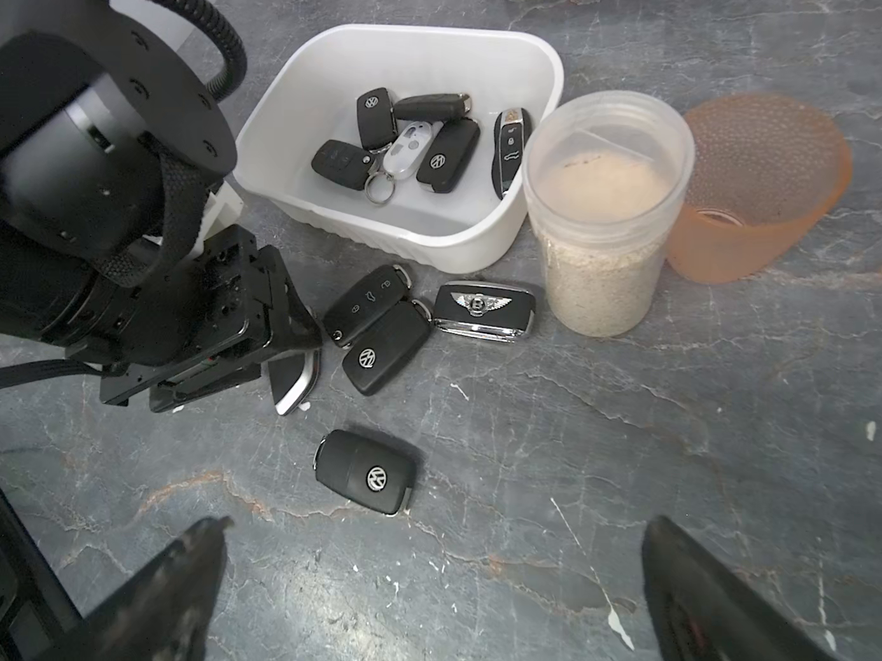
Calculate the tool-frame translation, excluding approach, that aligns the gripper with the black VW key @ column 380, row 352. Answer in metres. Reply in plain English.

The alignment correction needed for the black VW key @ column 380, row 352 in the tool frame is 0.038 meters to the left and 0.080 meters down.

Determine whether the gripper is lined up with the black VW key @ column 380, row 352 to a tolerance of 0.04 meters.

Nope

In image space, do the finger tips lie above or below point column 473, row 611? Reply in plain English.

In the image, the finger tips are above point column 473, row 611.

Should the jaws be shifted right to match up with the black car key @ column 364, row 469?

Nope

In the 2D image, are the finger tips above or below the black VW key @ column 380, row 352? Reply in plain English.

In the 2D image, the finger tips are below the black VW key @ column 380, row 352.

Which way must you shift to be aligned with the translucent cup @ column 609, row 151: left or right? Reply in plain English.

For the translucent cup @ column 609, row 151, it's right.

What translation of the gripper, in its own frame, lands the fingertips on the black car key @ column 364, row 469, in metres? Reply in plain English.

The fingertips will meet the black car key @ column 364, row 469 after a gripper-frame move of 0.044 meters to the left, 0.122 meters down and 0.122 meters forward.

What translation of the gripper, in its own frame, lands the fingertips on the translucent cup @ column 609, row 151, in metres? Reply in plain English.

You'd move 0.070 meters to the right, 0.055 meters up and 0.115 meters forward.

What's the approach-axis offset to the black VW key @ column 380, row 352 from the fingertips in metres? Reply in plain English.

Approximately 0.176 meters.

